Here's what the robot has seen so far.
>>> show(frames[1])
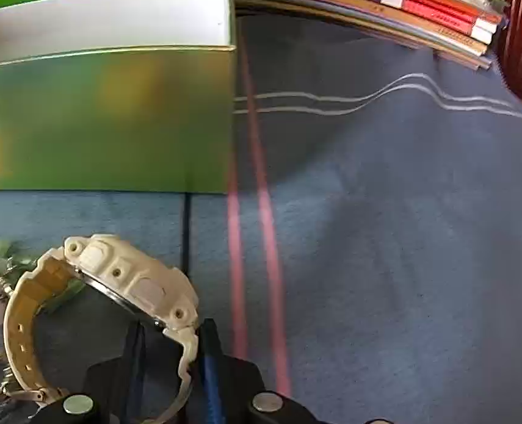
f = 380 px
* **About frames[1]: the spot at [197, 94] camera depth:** 12.8 cm
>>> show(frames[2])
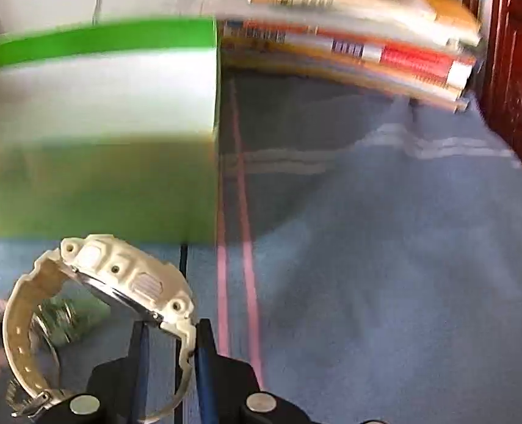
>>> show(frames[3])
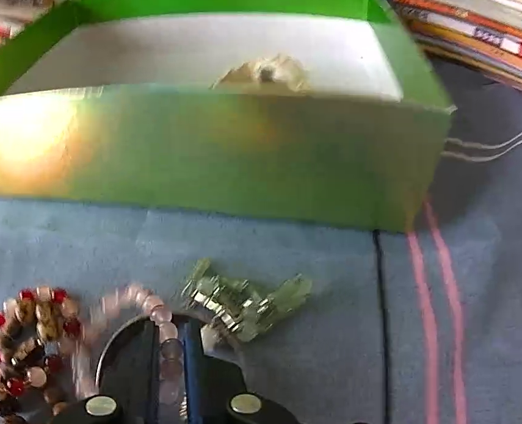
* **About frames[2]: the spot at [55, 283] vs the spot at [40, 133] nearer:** The spot at [55, 283]
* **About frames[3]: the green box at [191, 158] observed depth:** 16.2 cm
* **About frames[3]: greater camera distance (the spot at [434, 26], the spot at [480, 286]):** The spot at [434, 26]
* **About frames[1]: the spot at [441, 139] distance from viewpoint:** 21.8 cm
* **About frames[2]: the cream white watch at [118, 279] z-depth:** 9.9 cm
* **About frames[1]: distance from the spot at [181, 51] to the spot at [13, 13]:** 25.9 cm
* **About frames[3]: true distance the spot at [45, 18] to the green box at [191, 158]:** 22.7 cm
